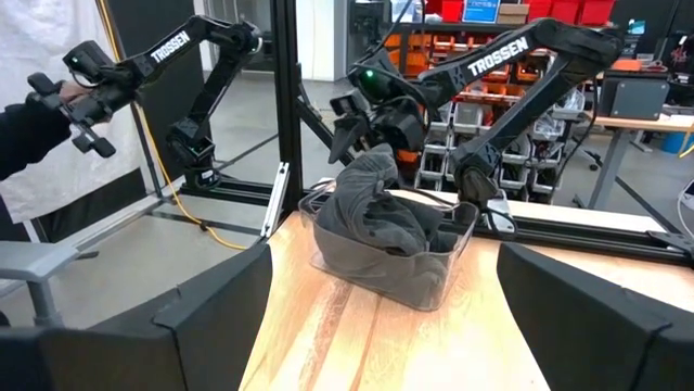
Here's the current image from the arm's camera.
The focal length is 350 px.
Input: What's the depth to point (640, 45)? Report lengths in m. Format: JSON
Output: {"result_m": 3.82}
Input: What's the depth to point (307, 280)? Report lengths in m. Format: JSON
Output: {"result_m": 0.55}
Input: What's the depth to point (462, 308)? Report lengths in m. Format: JSON
Output: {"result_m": 0.50}
Input: What's the depth to point (439, 136)? Report lengths in m. Format: JSON
Output: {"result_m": 2.28}
Input: What's the depth to point (452, 111)? Report lengths in m. Format: JSON
Output: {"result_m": 2.18}
Input: What's the depth to point (485, 87)? Report lengths in m. Format: JSON
Output: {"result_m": 2.08}
